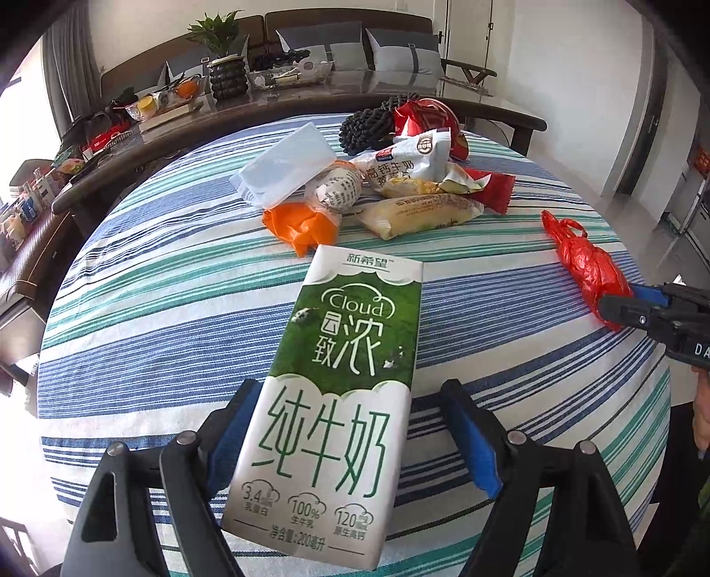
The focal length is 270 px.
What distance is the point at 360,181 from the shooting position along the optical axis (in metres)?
0.175

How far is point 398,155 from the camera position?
180mm

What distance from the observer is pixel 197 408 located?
0.368 feet

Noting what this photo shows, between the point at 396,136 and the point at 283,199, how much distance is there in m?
0.143

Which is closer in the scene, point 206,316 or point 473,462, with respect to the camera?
point 473,462

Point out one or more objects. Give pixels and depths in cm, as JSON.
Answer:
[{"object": "milk carton", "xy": [342, 386], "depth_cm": 8.4}]

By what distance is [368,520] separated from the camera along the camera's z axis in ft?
0.194

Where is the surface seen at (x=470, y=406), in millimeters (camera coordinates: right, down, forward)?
(46, 38, 92)

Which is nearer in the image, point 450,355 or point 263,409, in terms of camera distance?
point 263,409

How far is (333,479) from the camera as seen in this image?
67mm

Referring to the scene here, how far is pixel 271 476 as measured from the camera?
0.066 m

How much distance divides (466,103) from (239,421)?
700mm

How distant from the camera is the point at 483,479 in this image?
67 millimetres

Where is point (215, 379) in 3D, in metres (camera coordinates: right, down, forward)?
(-0.068, 0.037, 0.122)

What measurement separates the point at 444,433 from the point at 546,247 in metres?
0.185

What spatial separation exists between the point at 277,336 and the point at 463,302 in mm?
107

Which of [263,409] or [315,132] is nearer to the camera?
[263,409]

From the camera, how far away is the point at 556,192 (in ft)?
0.855
